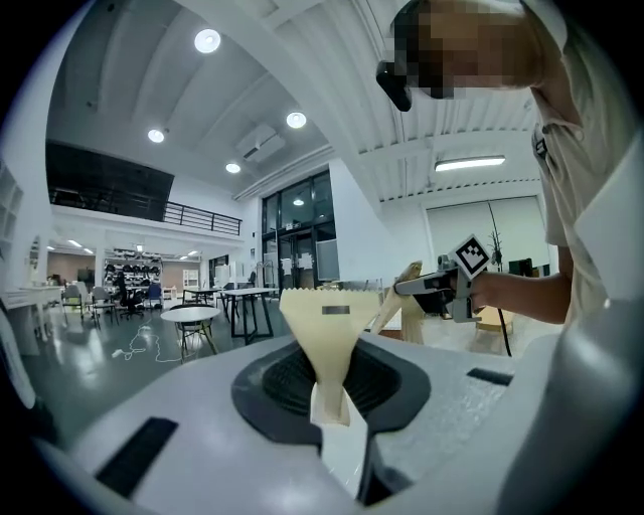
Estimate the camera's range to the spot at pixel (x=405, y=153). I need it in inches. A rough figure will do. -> 68 in
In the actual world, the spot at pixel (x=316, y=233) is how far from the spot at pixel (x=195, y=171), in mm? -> 5687 mm
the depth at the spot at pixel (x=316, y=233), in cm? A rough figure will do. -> 518 cm
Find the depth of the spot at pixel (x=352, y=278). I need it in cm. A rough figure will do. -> 410 cm
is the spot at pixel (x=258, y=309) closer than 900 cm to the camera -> yep
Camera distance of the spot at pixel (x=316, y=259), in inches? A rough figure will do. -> 201 in
